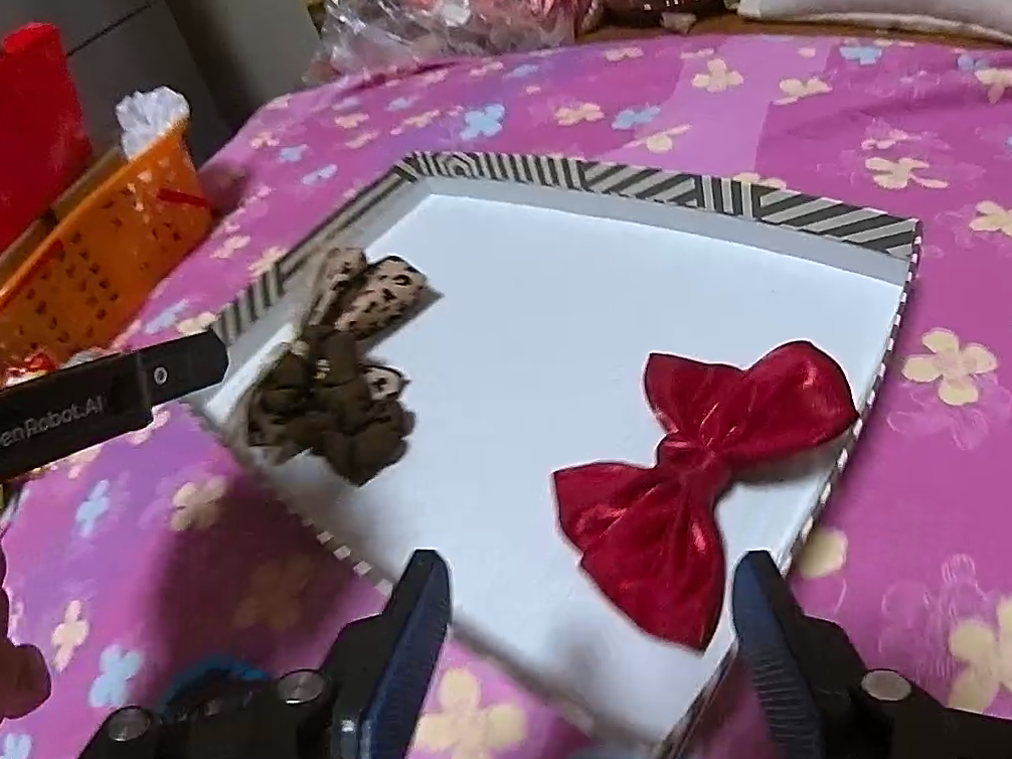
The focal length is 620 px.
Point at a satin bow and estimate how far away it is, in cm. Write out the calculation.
Pixel: (645, 530)
Endpoints: (606, 596), (763, 357)
Size in the image = sqrt((763 - 606)**2 + (596 - 357)**2) = 286 px
Physical size ~ 9.6 cm
Distance from the camera = focal length * physical size / size in the image = 620 * 9.6 / 286 = 20.8 cm
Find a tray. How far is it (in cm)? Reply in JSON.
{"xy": [561, 268], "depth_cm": 31.9}
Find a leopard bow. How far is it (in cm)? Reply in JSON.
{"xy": [321, 399], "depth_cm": 26.4}
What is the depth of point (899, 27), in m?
0.590
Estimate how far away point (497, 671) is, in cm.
18.9
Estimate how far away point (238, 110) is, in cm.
143.6
